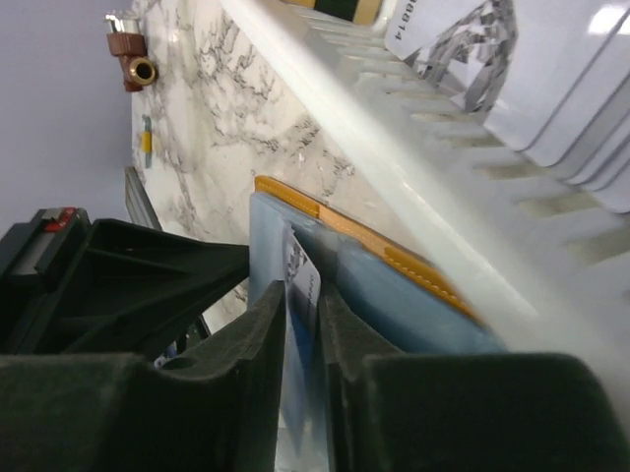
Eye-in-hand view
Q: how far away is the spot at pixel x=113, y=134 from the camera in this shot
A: Roughly 61.1 cm
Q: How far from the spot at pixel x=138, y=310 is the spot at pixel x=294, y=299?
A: Roughly 6.3 cm
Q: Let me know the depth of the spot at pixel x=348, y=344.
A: Roughly 8.4 cm
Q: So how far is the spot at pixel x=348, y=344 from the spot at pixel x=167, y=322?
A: Roughly 11.3 cm
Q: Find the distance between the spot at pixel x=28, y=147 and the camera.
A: Roughly 56.3 cm
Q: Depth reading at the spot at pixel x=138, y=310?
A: Roughly 15.3 cm
